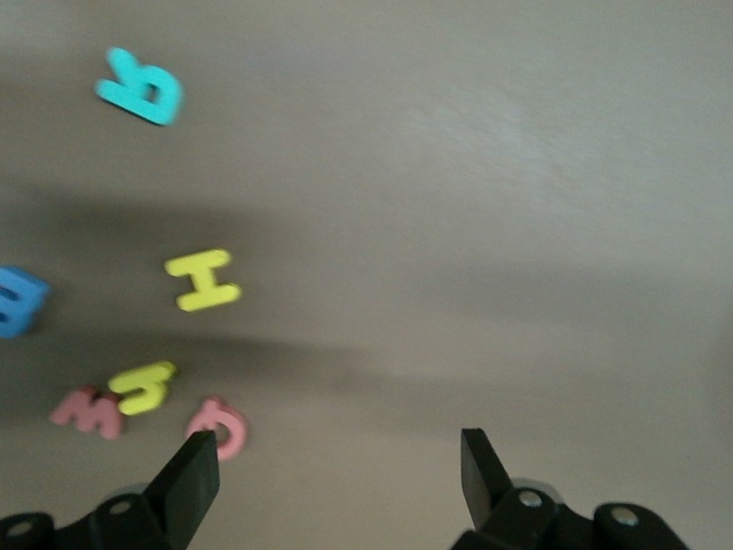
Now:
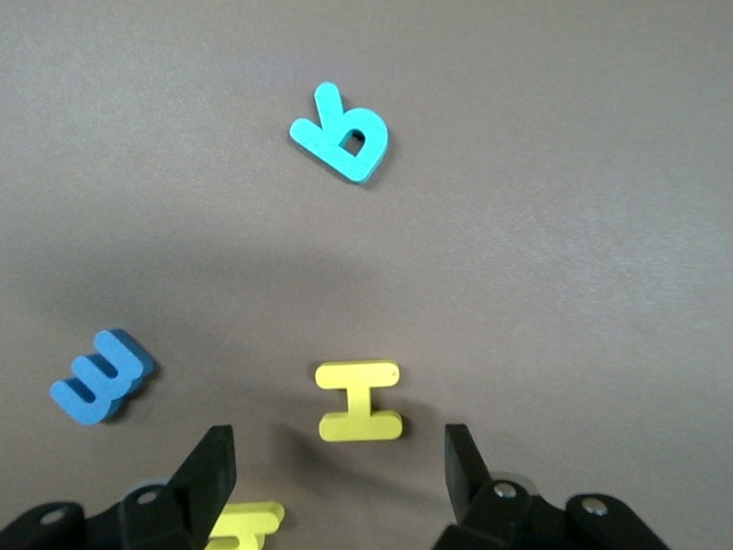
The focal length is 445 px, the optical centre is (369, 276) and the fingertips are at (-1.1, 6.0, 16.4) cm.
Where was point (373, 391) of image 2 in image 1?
[212, 270]
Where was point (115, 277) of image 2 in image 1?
out of view
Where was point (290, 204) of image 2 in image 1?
[115, 148]
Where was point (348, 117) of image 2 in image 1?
[141, 74]
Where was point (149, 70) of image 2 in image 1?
out of view
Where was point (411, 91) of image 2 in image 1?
[189, 45]
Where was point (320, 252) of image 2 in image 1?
[148, 184]
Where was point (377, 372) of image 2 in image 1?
[212, 258]
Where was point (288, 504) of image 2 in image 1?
[173, 359]
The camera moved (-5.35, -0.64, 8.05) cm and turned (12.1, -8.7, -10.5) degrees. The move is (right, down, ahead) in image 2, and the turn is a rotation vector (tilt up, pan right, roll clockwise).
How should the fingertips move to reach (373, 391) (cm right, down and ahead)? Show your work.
Same point in image 1: (212, 270)
Lens distortion: small
Corrected for the turn = (212, 270) rotated by (-12.1, 8.7, 10.5) degrees = (278, 341)
Disparity in x = 278 - 373 = -95 px
Pixels from centre = 278 - 369 = -91 px
Depth = (focal length · move right - pixels from centre · move ahead) / disparity = (445 · (-5.35) - (-91) · 8.05) / (-95) = (-2380.75 - (-732.55)) / (-95) = -1648.2 / (-95) = 17.3 cm
Right of the camera = (x - centre x) · depth / focal length = (373 - 369) · 17.3 / 445 = 0.2 cm
Down from the camera = (y - centre y) · depth / focal length = (391 - 276) · 17.3 / 445 = 4.5 cm
From the fingertips = (right, down, depth) - fingertips = (0.2, 4.5, 17.3) - (-1.1, 6.0, 16.4) = (1.3, -1.5, 0.9) cm
Would closing now pinch that exact spot? maybe
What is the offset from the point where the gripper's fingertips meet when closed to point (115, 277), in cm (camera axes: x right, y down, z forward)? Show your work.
Same point in image 1: out of view, so can't triangulate
Depth ≈ 18.0 cm
Right of the camera = (x - centre x) · depth / focal length = (115 - 369) · 18.0 / 445 = -10.3 cm
Down from the camera = (y - centre y) · depth / focal length = (277 - 276) · 18.0 / 445 = 0.0 cm
From the fingertips = (right, down, depth) - fingertips = (-10.3, 0.0, 18.0) - (-1.1, 6.0, 16.4) = (-9.2, -6.0, 1.6) cm
Would closing now pinch that exact spot? no
